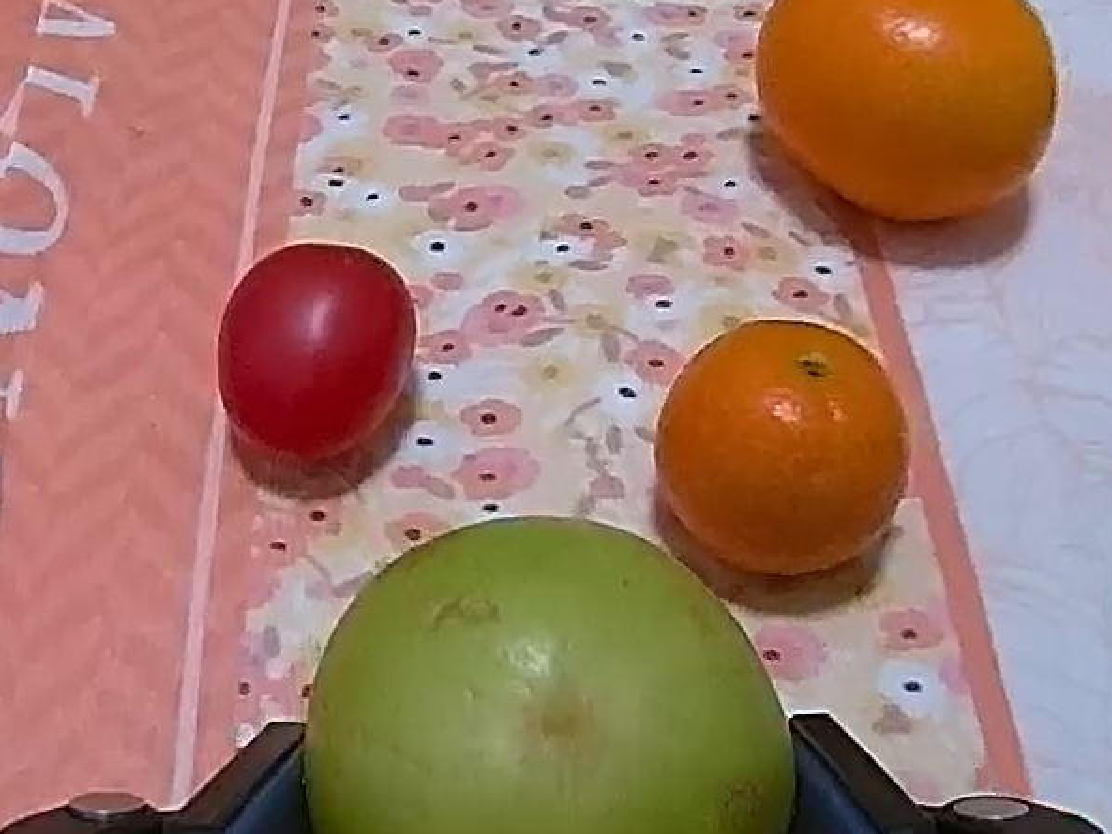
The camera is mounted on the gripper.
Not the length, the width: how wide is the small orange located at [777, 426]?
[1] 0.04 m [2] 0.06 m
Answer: [1] 0.04 m
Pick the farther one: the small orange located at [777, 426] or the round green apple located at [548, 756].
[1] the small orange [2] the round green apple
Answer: [1] the small orange
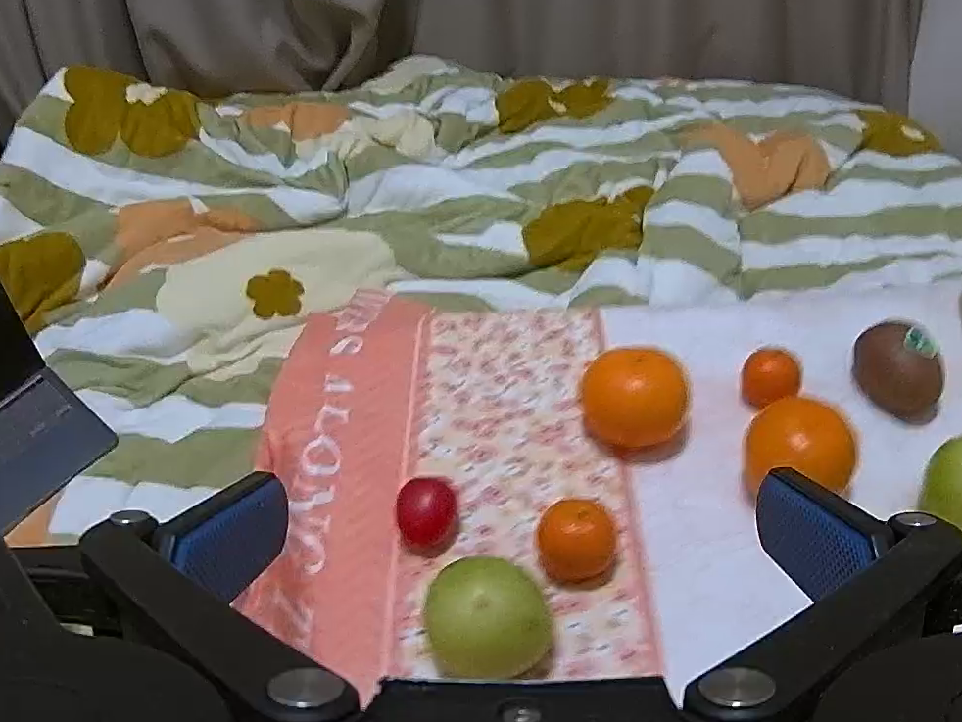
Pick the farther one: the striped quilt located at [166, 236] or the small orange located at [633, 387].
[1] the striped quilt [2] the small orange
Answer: [1] the striped quilt
